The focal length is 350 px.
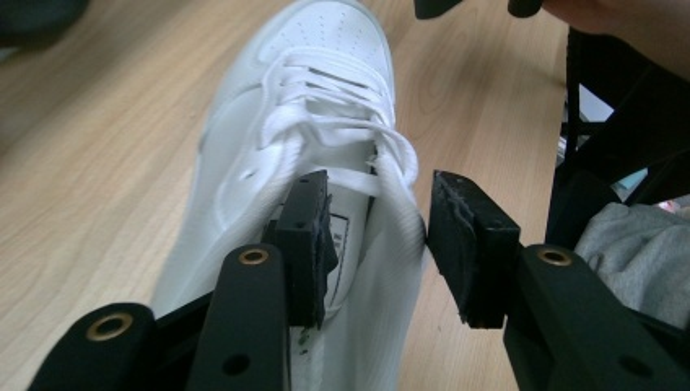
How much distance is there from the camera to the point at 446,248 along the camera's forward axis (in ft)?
0.306

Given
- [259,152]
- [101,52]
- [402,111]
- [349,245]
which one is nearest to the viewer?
[259,152]

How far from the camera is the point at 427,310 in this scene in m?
0.213

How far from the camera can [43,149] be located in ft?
0.580

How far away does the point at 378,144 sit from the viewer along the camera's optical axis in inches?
5.06

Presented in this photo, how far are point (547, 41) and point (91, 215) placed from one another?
1.466 feet

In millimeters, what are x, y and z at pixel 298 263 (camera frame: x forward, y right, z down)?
(75, -10, 14)

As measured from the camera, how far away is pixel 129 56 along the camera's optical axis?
21.3 centimetres

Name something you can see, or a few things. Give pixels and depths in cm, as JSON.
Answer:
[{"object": "white sneaker", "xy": [318, 105], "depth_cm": 14.8}]

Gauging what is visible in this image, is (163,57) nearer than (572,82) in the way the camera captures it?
Yes

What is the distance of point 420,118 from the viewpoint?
27.4cm

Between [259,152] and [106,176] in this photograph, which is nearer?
[259,152]

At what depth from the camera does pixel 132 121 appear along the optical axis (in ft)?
0.649

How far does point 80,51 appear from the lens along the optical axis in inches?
8.03

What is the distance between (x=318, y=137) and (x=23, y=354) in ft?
0.494

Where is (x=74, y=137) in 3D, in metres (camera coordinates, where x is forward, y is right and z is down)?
(0.184, -0.143, -0.030)

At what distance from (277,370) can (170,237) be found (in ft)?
0.511
